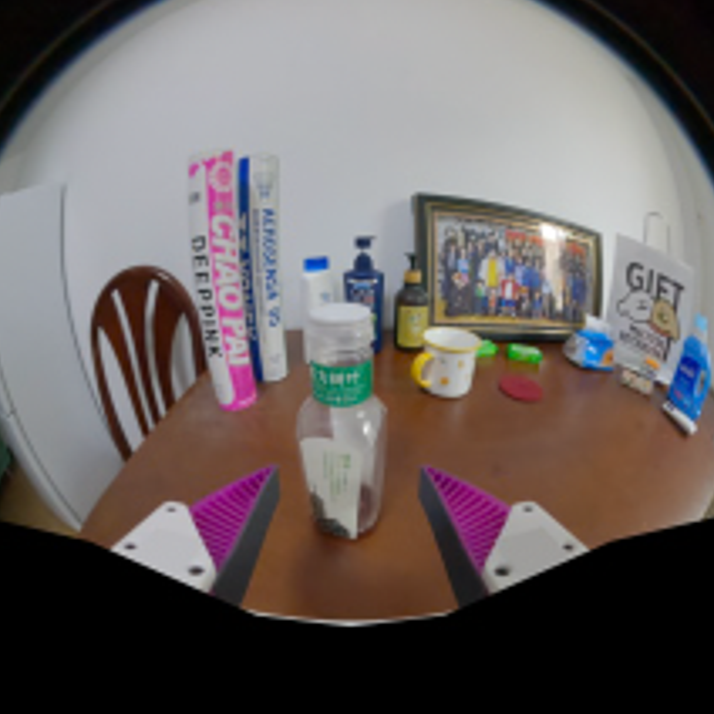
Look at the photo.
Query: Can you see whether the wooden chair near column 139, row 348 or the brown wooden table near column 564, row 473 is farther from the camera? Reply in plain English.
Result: The wooden chair is more distant.
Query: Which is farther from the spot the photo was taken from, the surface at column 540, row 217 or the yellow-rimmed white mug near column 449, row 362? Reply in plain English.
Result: Looks like the surface at column 540, row 217.
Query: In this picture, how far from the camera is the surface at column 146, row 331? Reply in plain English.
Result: It's about 61.6 centimetres away.
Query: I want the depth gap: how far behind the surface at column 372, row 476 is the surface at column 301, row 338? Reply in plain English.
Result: Estimated 48.6 centimetres.
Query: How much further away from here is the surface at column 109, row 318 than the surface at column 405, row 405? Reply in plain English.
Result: Depth difference is 13.1 centimetres.
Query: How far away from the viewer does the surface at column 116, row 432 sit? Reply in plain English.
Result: Somewhere near 64.1 centimetres.
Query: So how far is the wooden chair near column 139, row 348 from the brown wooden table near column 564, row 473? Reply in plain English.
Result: Roughly 91.3 centimetres.
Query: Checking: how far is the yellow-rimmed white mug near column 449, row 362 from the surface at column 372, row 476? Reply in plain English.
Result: It comes to 26.5 centimetres.
